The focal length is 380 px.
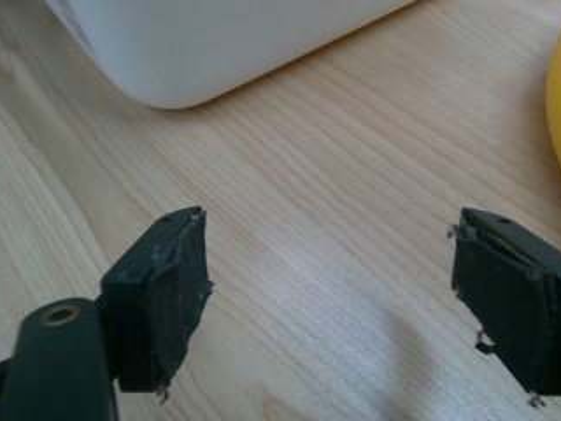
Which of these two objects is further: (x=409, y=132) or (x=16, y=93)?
(x=16, y=93)

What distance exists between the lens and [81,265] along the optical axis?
0.142m

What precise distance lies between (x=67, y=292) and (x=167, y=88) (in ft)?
0.295

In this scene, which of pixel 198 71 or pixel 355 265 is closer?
pixel 355 265

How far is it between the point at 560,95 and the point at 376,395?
13.7 cm

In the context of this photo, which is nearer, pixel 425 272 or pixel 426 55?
pixel 425 272

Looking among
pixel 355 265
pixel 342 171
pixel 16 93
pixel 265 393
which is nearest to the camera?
pixel 265 393

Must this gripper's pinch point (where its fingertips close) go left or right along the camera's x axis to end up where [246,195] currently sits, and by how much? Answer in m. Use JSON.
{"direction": "left", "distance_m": 0.028}

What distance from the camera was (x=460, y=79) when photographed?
19.2 centimetres

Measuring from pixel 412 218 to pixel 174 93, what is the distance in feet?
0.373

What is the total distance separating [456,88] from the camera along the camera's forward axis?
0.620 ft

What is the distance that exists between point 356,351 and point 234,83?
5.13 inches

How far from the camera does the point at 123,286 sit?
2.63 inches

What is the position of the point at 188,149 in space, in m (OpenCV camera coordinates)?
(-0.041, -0.027, 0.171)

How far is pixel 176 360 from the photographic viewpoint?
0.256 feet

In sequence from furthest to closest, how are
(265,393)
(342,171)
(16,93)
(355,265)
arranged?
(16,93), (342,171), (355,265), (265,393)

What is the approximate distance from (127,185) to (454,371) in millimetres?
141

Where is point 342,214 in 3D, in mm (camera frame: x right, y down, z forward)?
(25, 2, 149)

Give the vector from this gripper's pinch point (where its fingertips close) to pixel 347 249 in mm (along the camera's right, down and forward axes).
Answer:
(11, 6, 29)

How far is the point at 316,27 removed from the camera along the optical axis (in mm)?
188

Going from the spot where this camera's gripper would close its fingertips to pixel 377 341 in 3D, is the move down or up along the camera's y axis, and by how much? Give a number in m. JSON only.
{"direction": "down", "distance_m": 0.034}

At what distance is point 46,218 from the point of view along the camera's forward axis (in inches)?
6.05

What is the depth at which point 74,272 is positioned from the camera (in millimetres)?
140

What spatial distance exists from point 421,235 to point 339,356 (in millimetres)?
56

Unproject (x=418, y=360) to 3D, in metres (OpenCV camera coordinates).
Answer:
(0.044, 0.048, 0.118)

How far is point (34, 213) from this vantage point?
15.5 cm

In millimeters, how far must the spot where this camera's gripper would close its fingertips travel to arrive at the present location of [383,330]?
39
